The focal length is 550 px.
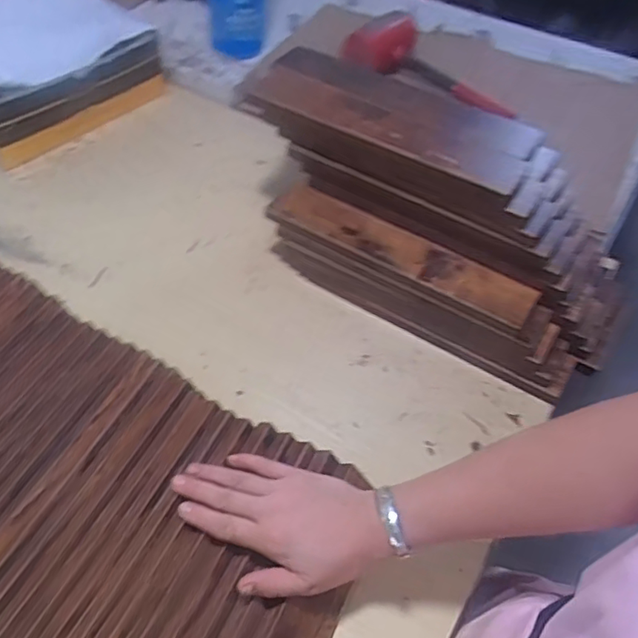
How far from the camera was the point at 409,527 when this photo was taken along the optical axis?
417mm

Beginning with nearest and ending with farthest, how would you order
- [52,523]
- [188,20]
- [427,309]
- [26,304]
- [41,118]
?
[52,523] → [26,304] → [427,309] → [41,118] → [188,20]

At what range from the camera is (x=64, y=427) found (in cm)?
47.9

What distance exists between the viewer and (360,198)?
679 millimetres

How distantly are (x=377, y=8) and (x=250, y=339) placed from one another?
111.5 cm

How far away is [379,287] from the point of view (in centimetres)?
65.9

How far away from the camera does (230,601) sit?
1.344ft

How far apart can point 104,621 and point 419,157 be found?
0.523m

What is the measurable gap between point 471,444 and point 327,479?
0.190m

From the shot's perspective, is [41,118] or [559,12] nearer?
[41,118]

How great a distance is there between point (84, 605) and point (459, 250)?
1.685ft

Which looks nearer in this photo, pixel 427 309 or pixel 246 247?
pixel 427 309

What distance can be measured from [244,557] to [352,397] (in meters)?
0.227

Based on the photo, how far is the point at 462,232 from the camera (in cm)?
63.3

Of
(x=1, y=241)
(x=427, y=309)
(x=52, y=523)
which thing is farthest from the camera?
(x=1, y=241)

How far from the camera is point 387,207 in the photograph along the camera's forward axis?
0.671 meters

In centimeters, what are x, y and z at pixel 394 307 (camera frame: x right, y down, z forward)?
(8.5, -1.0, 66.7)

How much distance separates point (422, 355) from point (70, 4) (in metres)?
0.725

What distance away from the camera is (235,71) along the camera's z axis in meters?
0.997

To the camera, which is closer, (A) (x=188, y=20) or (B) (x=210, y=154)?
(B) (x=210, y=154)

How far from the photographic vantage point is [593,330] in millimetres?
653

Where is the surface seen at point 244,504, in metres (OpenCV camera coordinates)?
(-0.061, 0.151, 0.434)

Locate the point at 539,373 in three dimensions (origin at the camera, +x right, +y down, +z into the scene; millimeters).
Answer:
(229, 61, 617)
